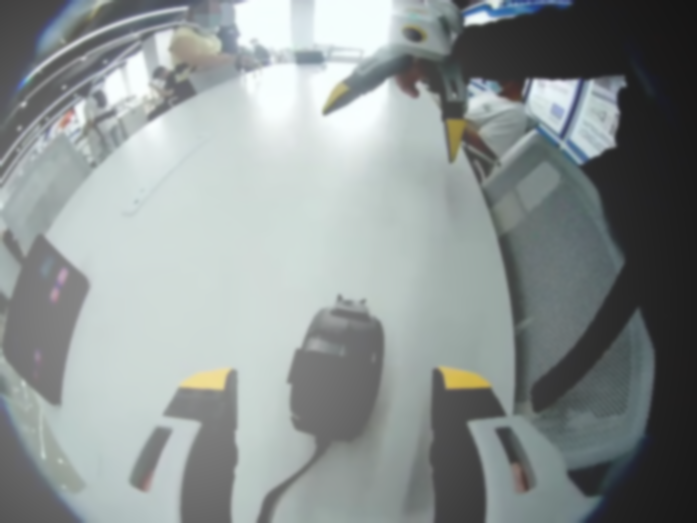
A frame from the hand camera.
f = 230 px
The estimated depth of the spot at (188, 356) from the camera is 173 millimetres.
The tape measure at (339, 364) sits 101 millimetres from the camera.
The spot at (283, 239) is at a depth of 257 millimetres.
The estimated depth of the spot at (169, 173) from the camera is 340 millimetres.
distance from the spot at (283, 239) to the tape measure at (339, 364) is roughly 186 millimetres
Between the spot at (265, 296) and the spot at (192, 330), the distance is 86 millimetres.
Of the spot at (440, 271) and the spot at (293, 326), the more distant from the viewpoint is the spot at (440, 271).
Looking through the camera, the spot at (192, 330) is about 188 millimetres away.
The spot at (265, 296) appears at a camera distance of 216 millimetres.
